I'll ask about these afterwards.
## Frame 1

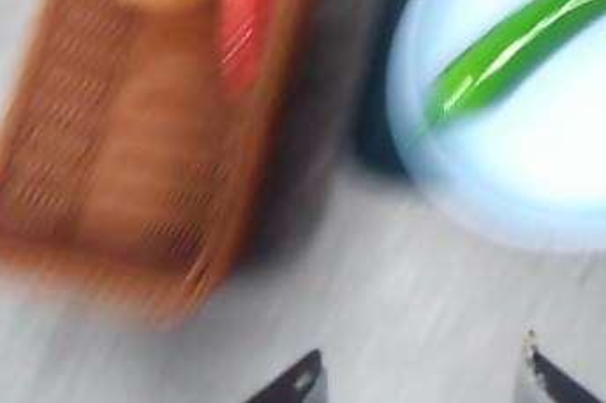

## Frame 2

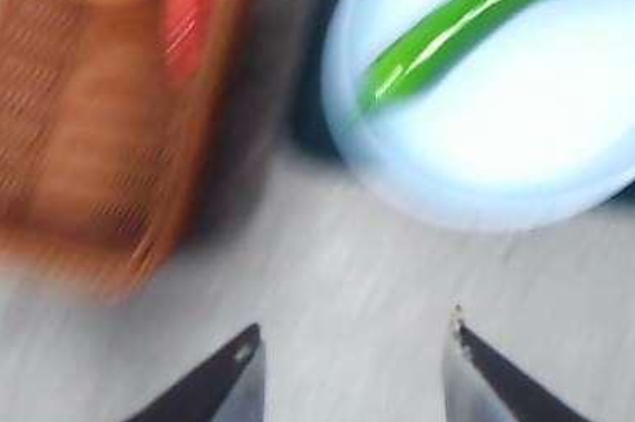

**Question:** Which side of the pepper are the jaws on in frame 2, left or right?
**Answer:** left

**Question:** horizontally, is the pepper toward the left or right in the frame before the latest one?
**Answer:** right

